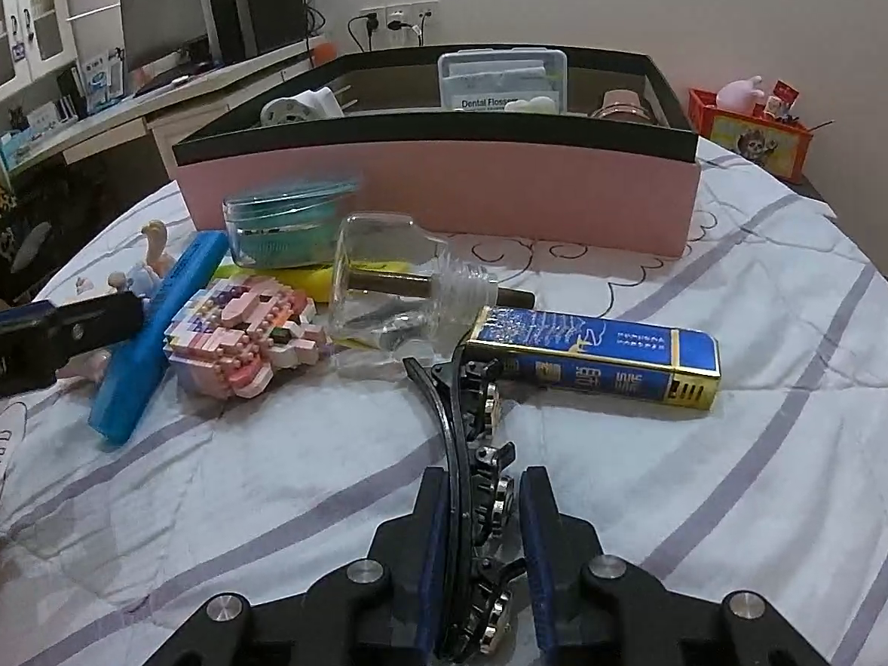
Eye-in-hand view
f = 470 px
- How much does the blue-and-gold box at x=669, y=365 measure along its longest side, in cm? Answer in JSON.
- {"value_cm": 7.7}
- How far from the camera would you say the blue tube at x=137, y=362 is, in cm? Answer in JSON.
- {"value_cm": 14.2}
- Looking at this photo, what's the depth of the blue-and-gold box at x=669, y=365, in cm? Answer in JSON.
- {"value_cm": 12.8}
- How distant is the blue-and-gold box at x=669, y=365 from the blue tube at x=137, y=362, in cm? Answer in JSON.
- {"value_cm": 18.7}
